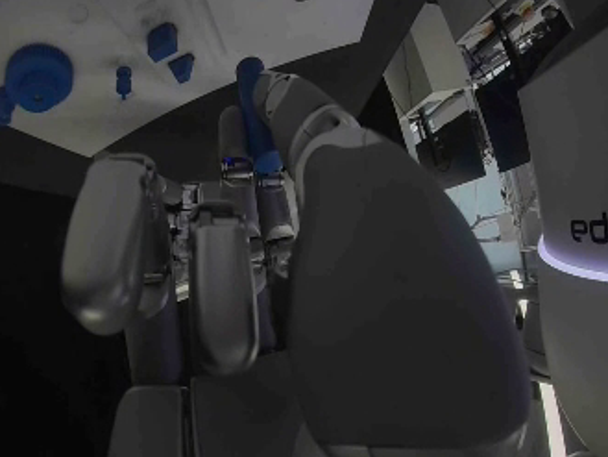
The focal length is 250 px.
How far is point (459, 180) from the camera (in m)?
1.474
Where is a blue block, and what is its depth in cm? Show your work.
Location: (161, 39)
Edge pixels: (161, 24), (161, 60)
Span in pixels = 60 - 24 = 36 px
Real span ≈ 2.3 cm
Distance from the camera = focal length · real span / span in pixels = 250 · 2.3 / 36 = 16.0 cm
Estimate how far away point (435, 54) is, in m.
1.274
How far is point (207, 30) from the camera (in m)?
0.183
